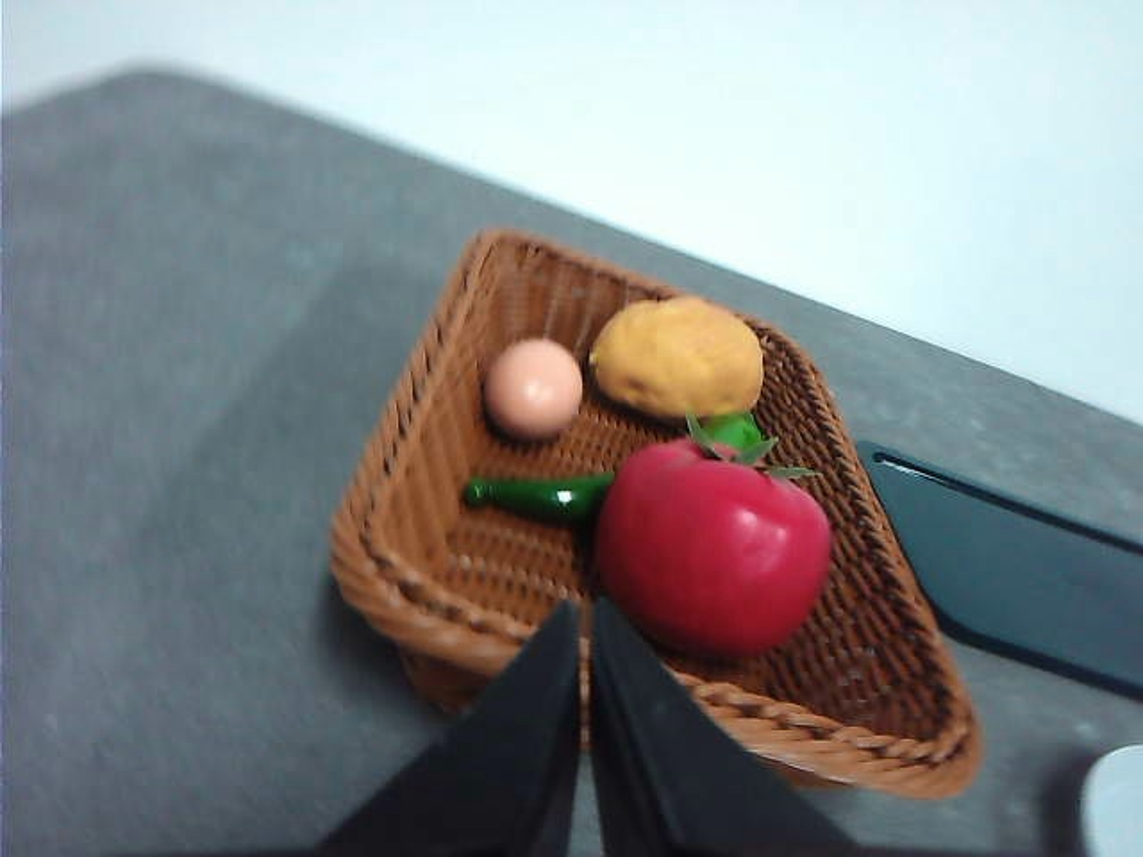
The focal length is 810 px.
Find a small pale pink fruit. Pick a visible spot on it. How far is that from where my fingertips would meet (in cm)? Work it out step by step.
Where the fingertips would meet: at (591, 624), depth ~ 12.3 cm
Small pale pink fruit: at (533, 386), depth ~ 34.1 cm
Ahead = object depth - fingertip depth = 34.1 - 12.3 = 21.8 cm
Right of the fingertips ~ -2.3 cm
Down from the fingertips ~ -4.8 cm
Distance = sqrt(ahead**2 + right**2 + down**2) = sqrt(21.8**2 + (-2.3)**2 + (-4.8)**2) = 22.4 cm
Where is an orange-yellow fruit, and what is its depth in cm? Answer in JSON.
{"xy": [679, 357], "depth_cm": 38.4}
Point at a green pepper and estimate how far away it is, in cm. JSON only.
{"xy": [538, 495], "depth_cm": 31.1}
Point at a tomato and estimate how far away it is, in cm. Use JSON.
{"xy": [715, 545], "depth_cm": 24.9}
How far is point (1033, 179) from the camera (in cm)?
71.1
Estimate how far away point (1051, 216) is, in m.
0.729
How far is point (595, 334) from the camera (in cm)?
44.6
